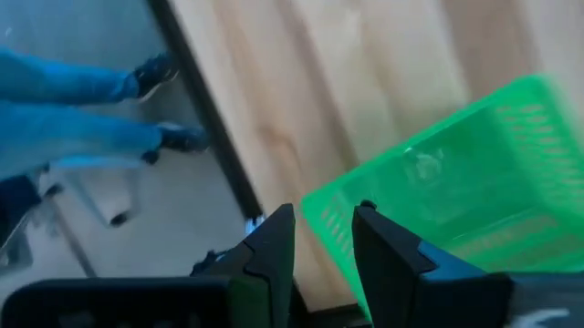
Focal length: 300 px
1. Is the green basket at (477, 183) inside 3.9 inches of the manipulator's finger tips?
nope
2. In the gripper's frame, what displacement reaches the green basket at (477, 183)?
4.8 inches right, 1.3 inches down and 4.0 inches forward
